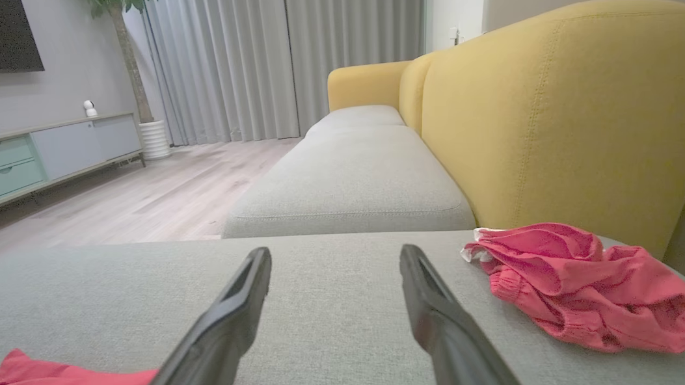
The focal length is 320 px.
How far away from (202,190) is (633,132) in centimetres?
209.4

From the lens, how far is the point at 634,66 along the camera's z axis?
480 mm

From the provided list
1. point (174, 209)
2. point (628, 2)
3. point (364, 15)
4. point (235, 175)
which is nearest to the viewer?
point (628, 2)

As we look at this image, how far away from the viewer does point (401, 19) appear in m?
3.54

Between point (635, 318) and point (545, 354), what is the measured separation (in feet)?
0.23

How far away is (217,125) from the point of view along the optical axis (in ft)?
13.21

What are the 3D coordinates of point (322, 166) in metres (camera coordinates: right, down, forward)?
(-0.058, -0.071, 0.911)

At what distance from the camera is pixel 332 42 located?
364.6 cm

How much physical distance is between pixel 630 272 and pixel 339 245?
0.995ft

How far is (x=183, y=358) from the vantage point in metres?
0.06

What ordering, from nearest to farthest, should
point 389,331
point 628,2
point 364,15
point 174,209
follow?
point 389,331 < point 628,2 < point 174,209 < point 364,15

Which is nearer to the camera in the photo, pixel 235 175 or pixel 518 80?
pixel 518 80

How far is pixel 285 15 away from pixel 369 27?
898mm

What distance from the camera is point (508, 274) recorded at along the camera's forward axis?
0.913 ft

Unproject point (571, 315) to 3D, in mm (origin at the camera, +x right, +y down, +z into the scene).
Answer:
(176, 94, 239)

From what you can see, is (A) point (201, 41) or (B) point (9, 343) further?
(A) point (201, 41)

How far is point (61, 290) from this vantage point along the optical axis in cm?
36.8

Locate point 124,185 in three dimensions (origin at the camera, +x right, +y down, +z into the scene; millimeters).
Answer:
(-1697, -62, 2431)

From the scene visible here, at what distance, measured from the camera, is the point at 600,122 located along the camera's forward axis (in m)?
0.50

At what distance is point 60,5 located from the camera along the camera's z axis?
259.2 centimetres

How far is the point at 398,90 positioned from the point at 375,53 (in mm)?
1091

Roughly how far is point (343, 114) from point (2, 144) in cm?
210.9
